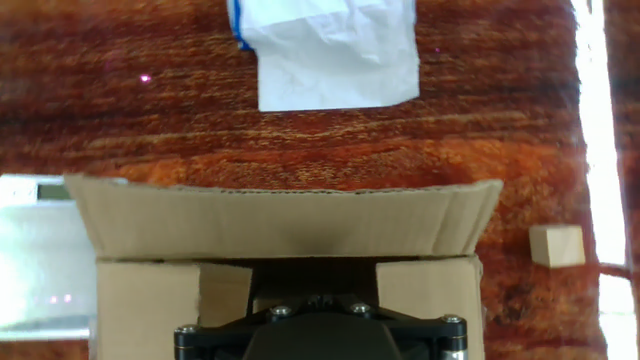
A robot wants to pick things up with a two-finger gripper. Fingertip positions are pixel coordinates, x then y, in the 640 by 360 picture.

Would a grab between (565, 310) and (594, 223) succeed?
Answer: No

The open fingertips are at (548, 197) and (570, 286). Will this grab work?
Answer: Yes

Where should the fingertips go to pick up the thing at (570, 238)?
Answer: [[542, 208], [557, 278]]

